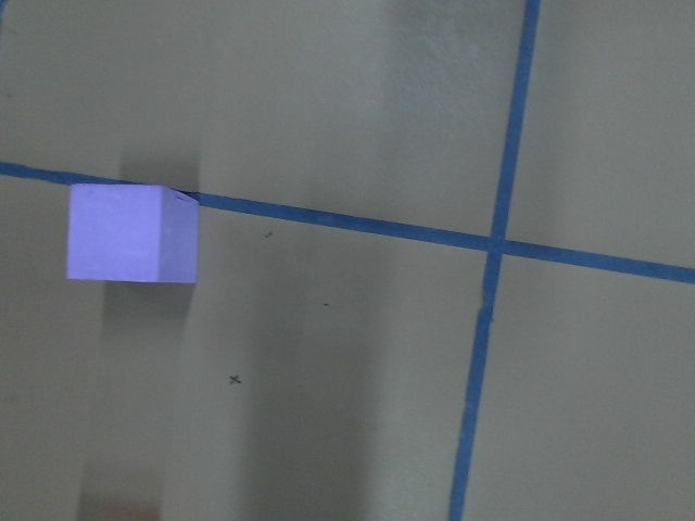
**Question:** The purple block: how wide, in centimetres? Format: JSON
**Answer:** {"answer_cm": 8.1}

